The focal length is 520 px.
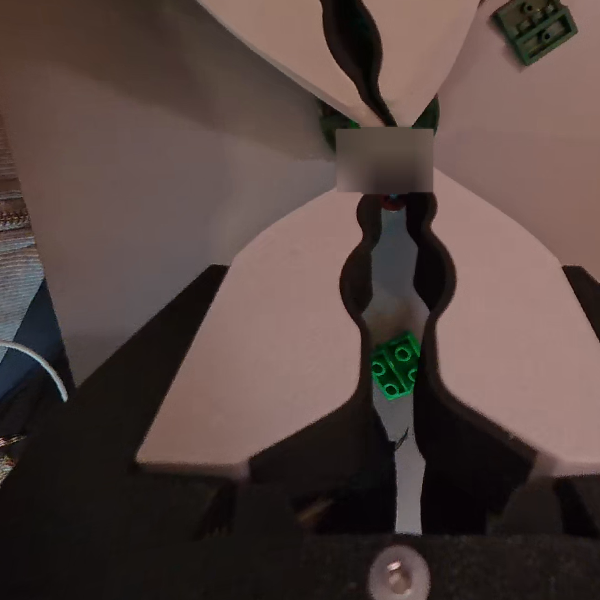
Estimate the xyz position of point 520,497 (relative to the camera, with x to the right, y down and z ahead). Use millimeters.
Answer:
(26, 22, 59)

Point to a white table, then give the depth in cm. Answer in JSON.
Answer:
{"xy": [575, 170], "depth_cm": 13.1}

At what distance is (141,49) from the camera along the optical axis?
14.1cm

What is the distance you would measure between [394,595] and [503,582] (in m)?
0.012

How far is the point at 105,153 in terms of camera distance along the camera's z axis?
0.153 m

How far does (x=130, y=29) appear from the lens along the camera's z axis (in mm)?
140

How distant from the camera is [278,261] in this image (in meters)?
0.098

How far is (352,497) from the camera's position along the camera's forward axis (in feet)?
0.588

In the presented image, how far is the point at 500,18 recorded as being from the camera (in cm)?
11.8

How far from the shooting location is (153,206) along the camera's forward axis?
156 mm

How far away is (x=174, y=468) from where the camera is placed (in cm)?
7.1

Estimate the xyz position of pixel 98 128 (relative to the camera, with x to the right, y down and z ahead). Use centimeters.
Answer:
(-5.3, -4.9, 15.1)
